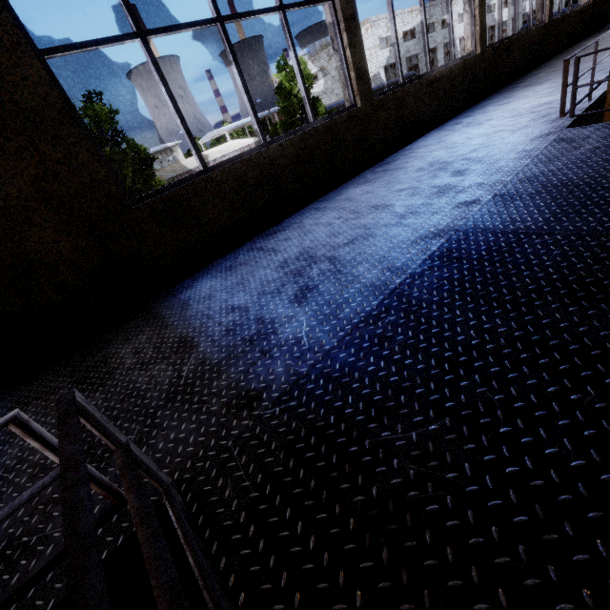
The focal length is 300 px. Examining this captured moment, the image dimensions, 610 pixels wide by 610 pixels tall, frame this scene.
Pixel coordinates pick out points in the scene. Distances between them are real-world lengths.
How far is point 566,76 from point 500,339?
373cm

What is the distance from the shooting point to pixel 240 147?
83.1 feet

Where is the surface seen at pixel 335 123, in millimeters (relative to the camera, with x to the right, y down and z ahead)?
(445, -2688, 4516)

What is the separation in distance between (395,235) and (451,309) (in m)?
1.18

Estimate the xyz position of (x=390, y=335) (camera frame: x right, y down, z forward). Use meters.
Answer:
(0.46, 0.16, 1.66)

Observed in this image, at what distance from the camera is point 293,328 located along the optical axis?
6.63ft

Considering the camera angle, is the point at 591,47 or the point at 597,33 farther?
the point at 597,33

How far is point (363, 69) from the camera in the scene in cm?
464

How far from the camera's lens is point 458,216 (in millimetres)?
2547

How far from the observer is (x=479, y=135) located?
177 inches

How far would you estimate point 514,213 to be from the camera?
2275 millimetres

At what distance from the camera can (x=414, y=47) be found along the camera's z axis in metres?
37.6

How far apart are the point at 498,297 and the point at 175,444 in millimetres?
1825

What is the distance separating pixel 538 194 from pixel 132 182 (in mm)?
20980

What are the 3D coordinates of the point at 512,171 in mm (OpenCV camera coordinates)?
(2018, -1303, 2969)

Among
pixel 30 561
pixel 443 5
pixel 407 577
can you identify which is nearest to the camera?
pixel 407 577

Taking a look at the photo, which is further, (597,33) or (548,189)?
(597,33)

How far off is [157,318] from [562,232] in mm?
3236

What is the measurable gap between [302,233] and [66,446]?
3.13 meters

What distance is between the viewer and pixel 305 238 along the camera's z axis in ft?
11.1

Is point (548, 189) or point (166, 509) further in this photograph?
point (548, 189)

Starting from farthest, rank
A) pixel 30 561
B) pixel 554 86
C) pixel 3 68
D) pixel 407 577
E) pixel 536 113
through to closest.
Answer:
1. pixel 554 86
2. pixel 536 113
3. pixel 3 68
4. pixel 30 561
5. pixel 407 577

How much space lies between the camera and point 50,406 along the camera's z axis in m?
2.25
